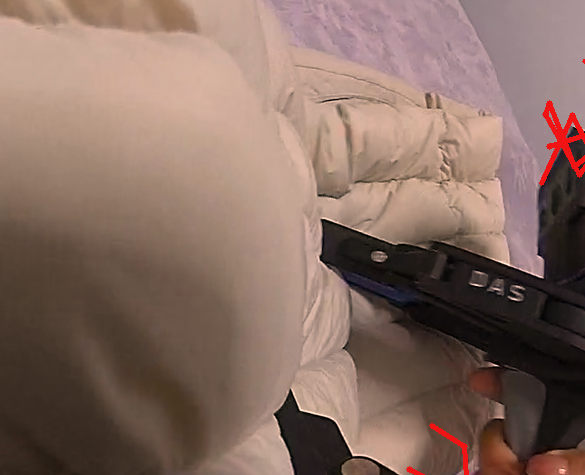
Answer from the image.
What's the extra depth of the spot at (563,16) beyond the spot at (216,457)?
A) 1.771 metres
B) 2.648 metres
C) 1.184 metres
C)
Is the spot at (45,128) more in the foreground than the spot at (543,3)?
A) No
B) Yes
B)
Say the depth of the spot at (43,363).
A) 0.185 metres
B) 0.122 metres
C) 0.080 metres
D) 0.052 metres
D)
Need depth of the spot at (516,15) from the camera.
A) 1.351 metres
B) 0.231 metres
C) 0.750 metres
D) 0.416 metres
A)
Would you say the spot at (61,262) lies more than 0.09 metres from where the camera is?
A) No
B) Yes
A)
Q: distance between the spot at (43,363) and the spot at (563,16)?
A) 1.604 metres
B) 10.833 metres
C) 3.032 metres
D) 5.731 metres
A)
